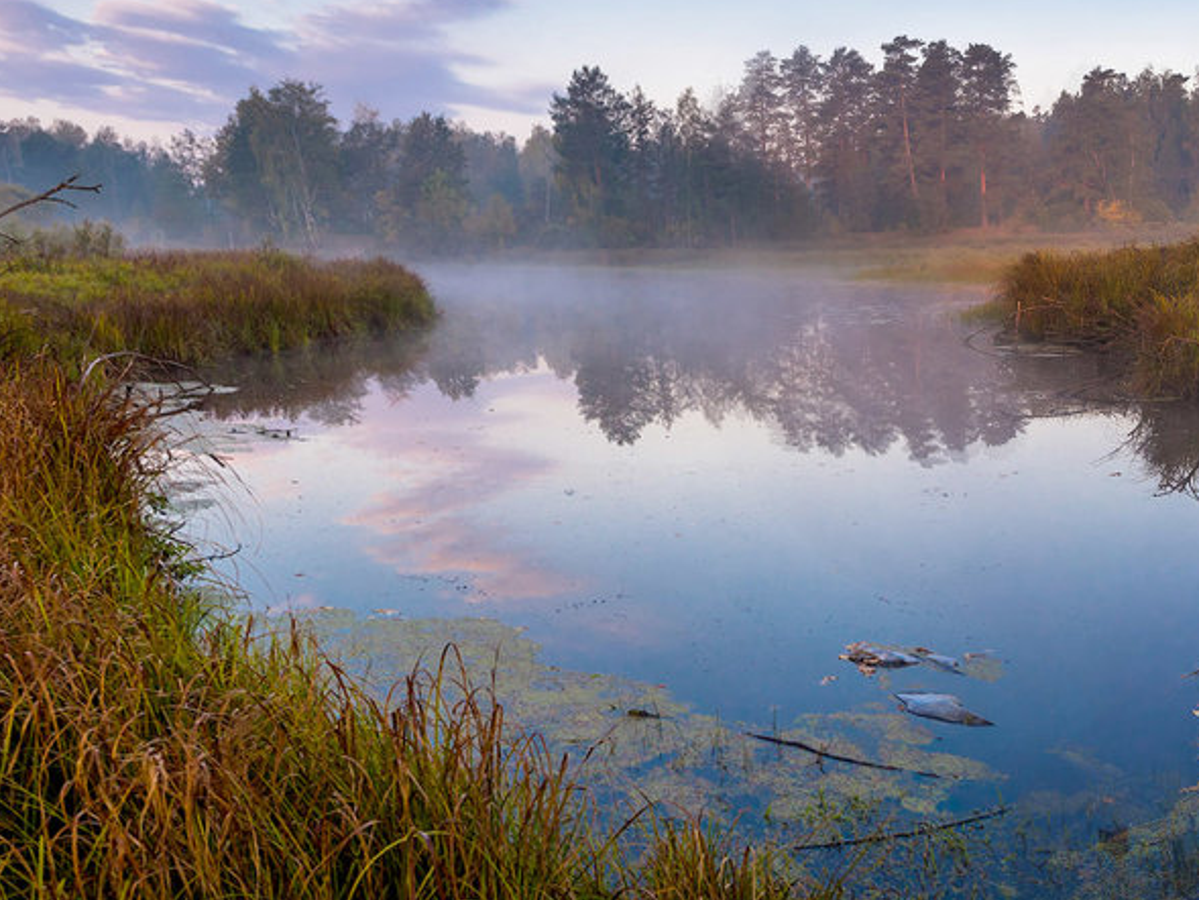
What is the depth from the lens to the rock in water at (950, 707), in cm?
346.1
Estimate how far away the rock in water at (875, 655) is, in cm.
388.1
